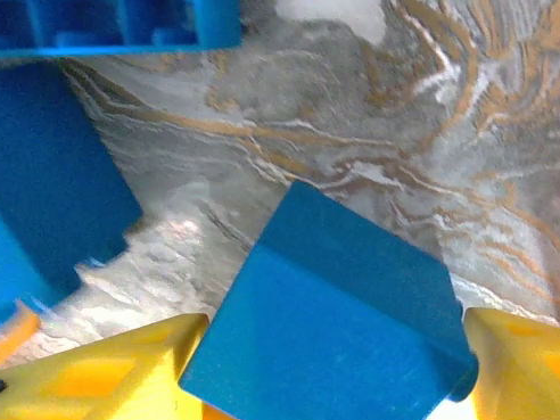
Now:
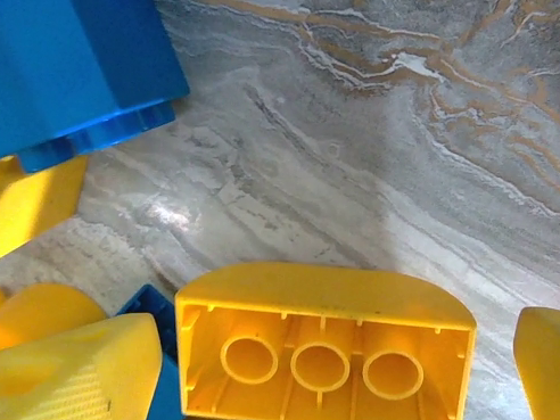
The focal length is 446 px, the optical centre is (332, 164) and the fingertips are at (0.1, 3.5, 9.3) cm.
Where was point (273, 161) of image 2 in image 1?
[234, 273]
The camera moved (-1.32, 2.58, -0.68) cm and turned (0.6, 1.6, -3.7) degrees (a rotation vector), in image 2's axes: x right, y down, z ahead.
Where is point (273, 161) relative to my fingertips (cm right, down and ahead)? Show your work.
Same point in image 1: (234, 273)
Lens distortion: small
With the camera's turn undone = (234, 273) rotated by (-0.6, -1.6, 3.7) degrees = (214, 272)
Shift in y = 272 - 161 = 111 px
Pixels from centre = 272 - 164 = 108 px
Depth = (focal length * move down - pixels from centre * move ahead) / shift = (446 * 2.58 - 108 * (-0.68)) / 111 = (1150.68 - (-73.44)) / 111 = 1224.12 / 111 = 11.0 cm
Right of the camera = (x - centre x) * depth / focal length = (273 - 332) * 11.0 / 446 = -1.5 cm
Down from the camera = (y - centre y) * depth / focal length = (161 - 164) * 11.0 / 446 = -0.1 cm
From the fingertips = (right, down, depth) - fingertips = (-1.5, -0.1, 11.0) - (0.1, 3.5, 9.3) = (-1.6, -3.6, 1.7) cm
If I closed now, would that point be between the fingertips? no
